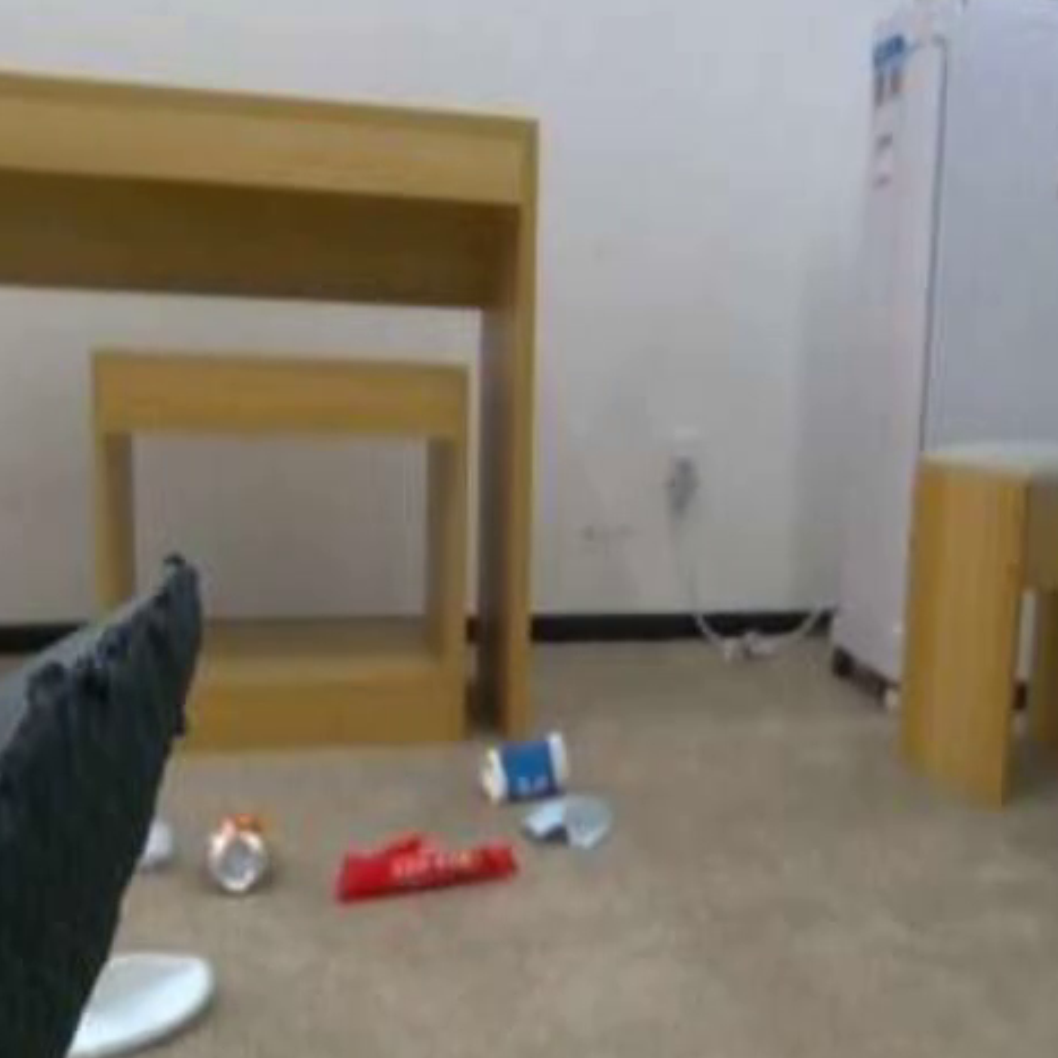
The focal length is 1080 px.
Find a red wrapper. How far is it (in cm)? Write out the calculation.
Pixel: (411, 866)
Edges: (339, 875), (512, 849)
Size in the image = √((512 - 339)² + (875 - 849)²) = 175 px
Actual size ≈ 21.6 cm
Depth = focal length · actual size / size in the image = 1080 · 21.6 / 175 = 133.3 cm
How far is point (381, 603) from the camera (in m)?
2.340
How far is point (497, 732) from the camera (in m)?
1.853
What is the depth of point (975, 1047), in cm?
108.6
